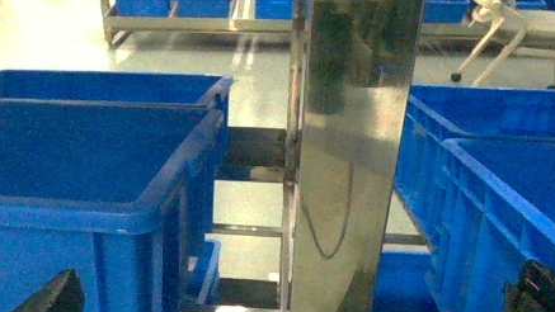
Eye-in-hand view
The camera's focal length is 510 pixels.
**Question:** With 0.1 meters more along my pointing direction, would I still be short of the blue box at column 6, row 227? Answer in JSON.
**Answer:** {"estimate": true}

**Question:** Give the lateral move that would center the gripper on the blue box at column 6, row 227. (Unit: meters) Answer in JSON. Positive means right.
**Answer:** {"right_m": -0.169}

